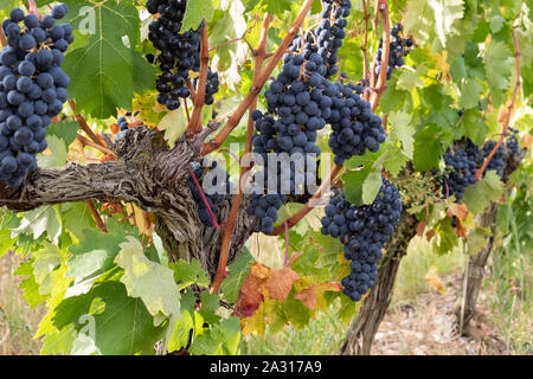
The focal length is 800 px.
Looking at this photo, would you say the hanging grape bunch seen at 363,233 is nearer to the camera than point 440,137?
yes
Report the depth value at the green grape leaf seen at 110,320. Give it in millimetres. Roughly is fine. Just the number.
930
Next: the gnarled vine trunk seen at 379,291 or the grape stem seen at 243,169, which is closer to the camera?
grape stem
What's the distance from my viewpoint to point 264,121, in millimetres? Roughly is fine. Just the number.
910
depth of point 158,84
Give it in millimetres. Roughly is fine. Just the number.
923
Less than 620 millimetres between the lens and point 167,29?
no
